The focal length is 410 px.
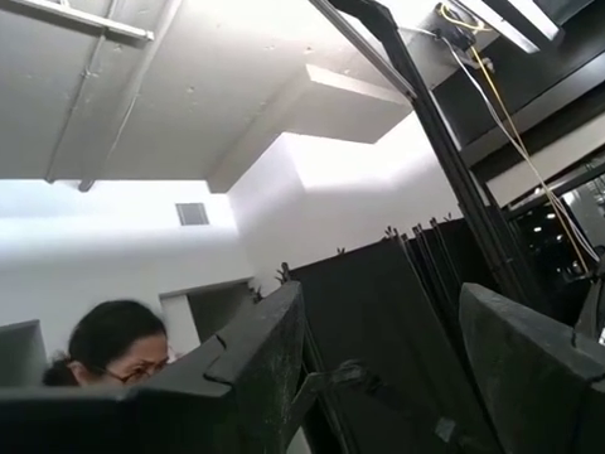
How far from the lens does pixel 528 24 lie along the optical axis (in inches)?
82.64

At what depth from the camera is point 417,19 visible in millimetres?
3085

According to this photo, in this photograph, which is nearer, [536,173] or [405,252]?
[405,252]

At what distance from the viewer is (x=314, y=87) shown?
3175 millimetres

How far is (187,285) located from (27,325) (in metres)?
1.11

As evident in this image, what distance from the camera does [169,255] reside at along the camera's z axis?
141.07 inches

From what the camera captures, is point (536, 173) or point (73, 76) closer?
point (73, 76)

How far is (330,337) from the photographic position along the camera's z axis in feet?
8.02

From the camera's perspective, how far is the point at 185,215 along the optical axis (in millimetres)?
3867

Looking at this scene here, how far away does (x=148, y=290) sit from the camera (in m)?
3.34

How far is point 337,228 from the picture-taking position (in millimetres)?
3341

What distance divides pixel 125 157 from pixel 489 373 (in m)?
3.67

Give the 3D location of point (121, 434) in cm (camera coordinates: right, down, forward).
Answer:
(-1.6, 1.8, 3.8)

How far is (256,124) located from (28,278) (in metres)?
1.99

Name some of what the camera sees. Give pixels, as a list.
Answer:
- person [115, 341]

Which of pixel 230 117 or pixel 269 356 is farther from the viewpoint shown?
pixel 230 117

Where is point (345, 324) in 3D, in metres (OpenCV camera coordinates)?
(0.273, 0.599, 2.498)

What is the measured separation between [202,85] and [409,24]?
5.399 ft
